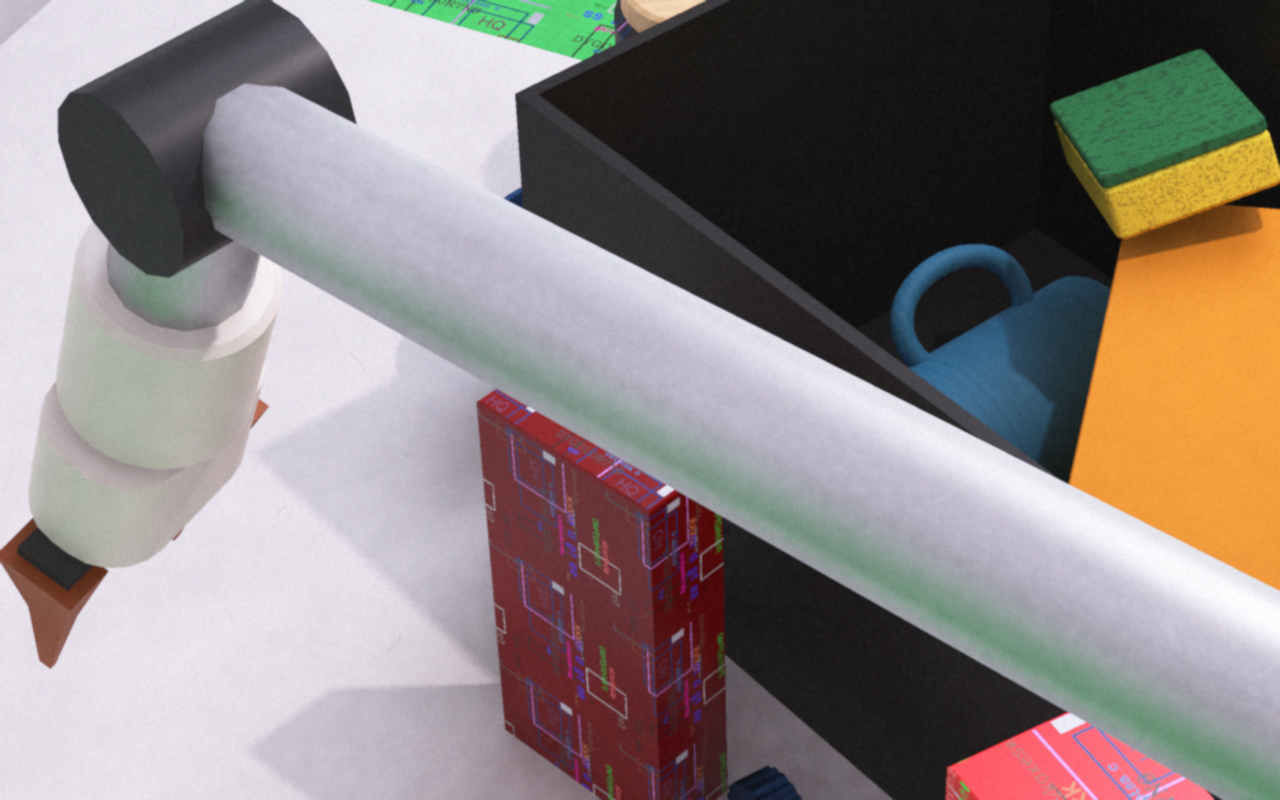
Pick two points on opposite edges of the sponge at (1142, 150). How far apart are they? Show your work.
Actual span: about 8.1 cm
Edge pixels: (1076, 175), (1257, 109)
Span in the image = sqrt((1257 - 1076)^2 + (175 - 109)^2) = 193 px
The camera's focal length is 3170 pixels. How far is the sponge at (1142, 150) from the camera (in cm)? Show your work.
Distance from the camera = focal length * actual span / span in the image = 3170 * 8.1 / 193 = 133.0 cm
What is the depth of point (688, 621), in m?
1.184
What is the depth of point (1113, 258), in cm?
148.7
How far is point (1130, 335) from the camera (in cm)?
122.5
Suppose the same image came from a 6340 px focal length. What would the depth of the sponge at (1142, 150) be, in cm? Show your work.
Distance from the camera = focal length * actual span / span in the image = 6340 * 8.1 / 193 = 266.1 cm
